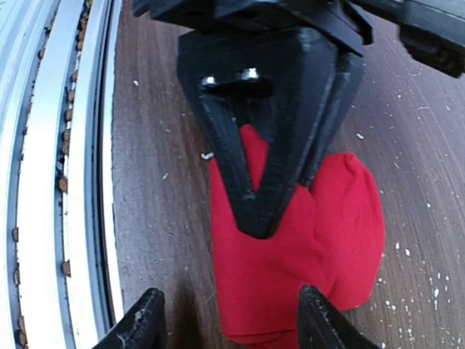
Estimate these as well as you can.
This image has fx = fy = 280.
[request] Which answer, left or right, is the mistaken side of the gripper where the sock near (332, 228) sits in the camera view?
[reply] left
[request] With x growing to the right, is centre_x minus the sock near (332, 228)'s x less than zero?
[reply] yes
